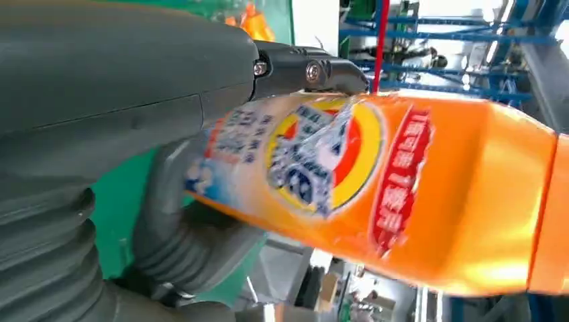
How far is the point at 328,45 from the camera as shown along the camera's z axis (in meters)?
1.133

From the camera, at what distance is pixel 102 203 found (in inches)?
13.90
